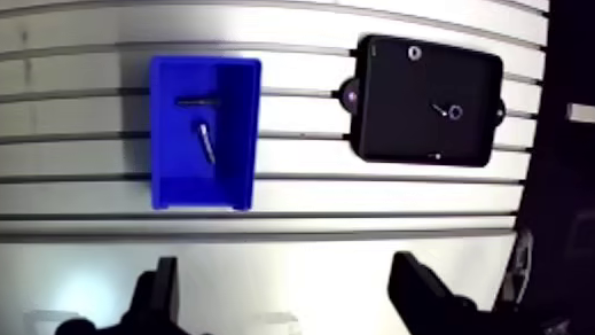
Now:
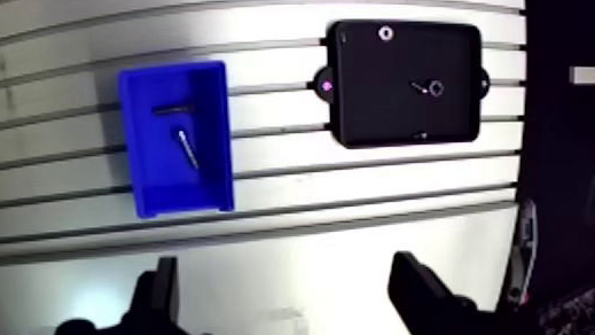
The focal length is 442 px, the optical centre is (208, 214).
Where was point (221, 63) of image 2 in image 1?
[257, 61]
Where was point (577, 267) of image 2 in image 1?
[553, 299]
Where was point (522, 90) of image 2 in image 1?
[533, 123]
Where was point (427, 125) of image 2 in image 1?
[442, 147]
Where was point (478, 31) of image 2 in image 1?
[501, 62]
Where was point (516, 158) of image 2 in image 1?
[519, 188]
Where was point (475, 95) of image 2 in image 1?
[490, 123]
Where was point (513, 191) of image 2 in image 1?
[512, 219]
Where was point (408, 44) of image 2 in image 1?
[434, 65]
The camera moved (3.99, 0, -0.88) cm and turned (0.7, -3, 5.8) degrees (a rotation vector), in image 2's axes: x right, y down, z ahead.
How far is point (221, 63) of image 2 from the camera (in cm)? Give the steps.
Same point in image 1: (257, 61)
Lens distortion: too large to triangulate
Estimated depth: about 39.8 cm
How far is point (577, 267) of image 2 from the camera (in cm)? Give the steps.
Same point in image 1: (553, 299)
Lens distortion: too large to triangulate
Estimated depth: about 172.9 cm
